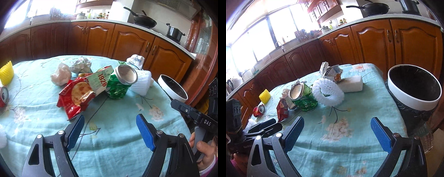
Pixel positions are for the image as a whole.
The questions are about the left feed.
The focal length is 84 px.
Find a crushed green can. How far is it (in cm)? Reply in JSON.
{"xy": [120, 83], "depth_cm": 19.4}
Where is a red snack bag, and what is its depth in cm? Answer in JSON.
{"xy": [76, 96], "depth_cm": 17.3}
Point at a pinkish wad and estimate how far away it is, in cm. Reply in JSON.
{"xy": [61, 75], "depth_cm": 21.3}
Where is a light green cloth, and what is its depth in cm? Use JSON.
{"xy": [109, 136], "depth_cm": 15.7}
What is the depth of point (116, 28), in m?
0.74
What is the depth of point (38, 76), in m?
0.23
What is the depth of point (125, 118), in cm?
19.7
